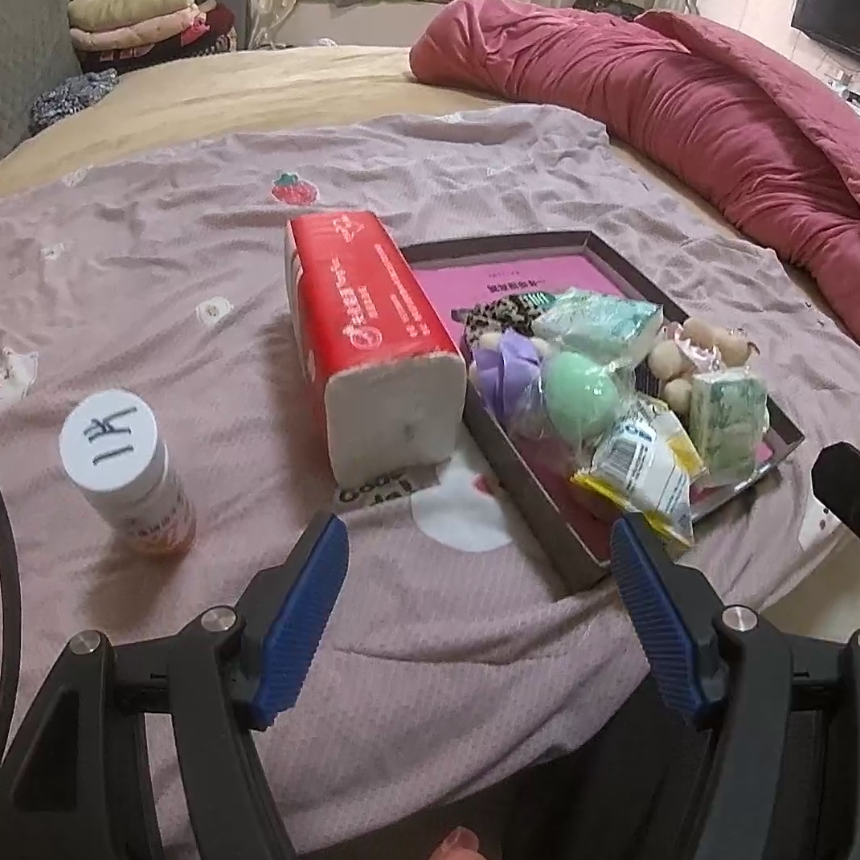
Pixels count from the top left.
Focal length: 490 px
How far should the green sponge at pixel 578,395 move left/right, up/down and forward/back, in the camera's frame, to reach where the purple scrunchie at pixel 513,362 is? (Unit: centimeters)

left 4, up 2, forward 2

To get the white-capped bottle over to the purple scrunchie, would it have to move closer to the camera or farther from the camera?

farther

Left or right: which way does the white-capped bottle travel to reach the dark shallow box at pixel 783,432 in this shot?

right

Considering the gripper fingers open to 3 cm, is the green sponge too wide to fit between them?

Yes.

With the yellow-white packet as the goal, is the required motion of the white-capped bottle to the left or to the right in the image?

right

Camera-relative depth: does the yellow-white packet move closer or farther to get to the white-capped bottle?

closer

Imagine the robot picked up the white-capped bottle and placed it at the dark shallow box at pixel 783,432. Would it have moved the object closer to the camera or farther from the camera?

farther

